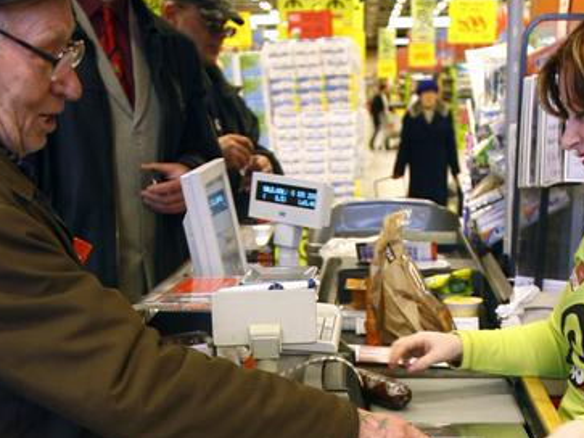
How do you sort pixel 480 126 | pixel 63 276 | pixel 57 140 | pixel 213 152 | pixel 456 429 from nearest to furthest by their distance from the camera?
1. pixel 63 276
2. pixel 456 429
3. pixel 57 140
4. pixel 213 152
5. pixel 480 126

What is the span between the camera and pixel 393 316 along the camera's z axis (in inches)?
86.8

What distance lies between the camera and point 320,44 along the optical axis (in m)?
7.88

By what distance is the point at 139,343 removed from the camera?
1.08 metres

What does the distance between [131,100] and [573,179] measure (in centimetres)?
160

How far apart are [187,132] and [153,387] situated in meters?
2.08

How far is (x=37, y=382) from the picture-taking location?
1018 mm

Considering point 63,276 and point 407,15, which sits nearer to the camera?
point 63,276

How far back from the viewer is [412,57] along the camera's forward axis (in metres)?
17.0

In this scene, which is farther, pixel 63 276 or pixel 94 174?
pixel 94 174

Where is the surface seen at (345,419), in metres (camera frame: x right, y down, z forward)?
(0.08, 0.31, 1.18)

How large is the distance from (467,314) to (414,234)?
1.09 m

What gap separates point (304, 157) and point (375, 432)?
7.21 meters

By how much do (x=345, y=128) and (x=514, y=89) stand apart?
5.08 meters

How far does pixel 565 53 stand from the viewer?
155cm

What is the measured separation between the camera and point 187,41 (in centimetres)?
297

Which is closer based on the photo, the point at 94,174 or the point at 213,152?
the point at 94,174

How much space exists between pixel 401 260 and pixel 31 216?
1.31m

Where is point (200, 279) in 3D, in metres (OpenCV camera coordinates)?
(-0.23, 0.15, 1.96)

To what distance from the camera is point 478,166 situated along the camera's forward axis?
4.20 meters

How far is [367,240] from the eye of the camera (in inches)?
133

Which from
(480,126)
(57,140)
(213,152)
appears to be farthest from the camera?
(480,126)

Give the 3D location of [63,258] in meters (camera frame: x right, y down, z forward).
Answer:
(-0.32, 0.06, 1.08)
